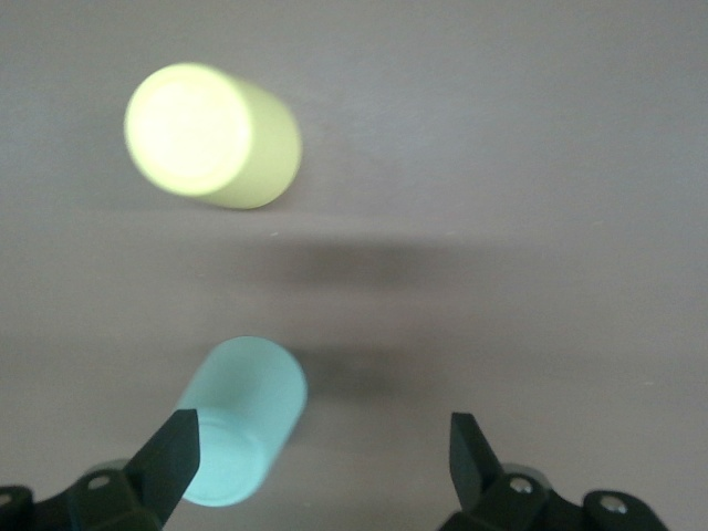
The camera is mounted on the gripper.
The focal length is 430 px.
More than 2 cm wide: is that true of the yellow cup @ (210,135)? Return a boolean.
True

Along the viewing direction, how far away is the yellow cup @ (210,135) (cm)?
About 18.7 cm.

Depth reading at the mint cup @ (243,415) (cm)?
About 21.8 cm.

